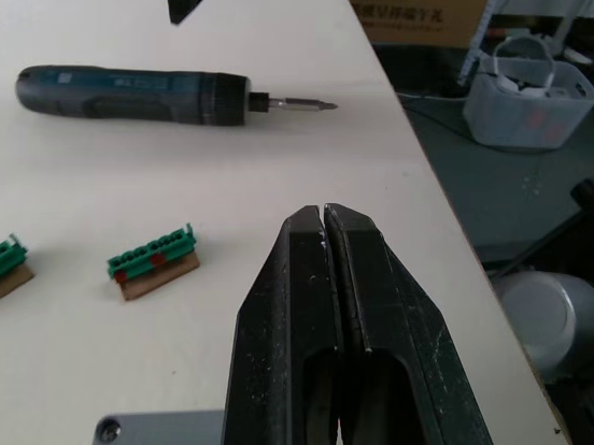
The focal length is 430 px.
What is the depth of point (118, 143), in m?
0.305
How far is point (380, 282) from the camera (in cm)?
6.7
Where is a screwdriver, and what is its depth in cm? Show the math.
Location: (193, 98)
Edges: (16, 88), (336, 106)
Size in the image = √((336 − 16)² + (106 − 88)²) = 321 px
Real size ≈ 24.3 cm
Distance = focal length × real size / size in the image = 430 × 24.3 / 321 = 32.6 cm
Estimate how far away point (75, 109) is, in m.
0.308
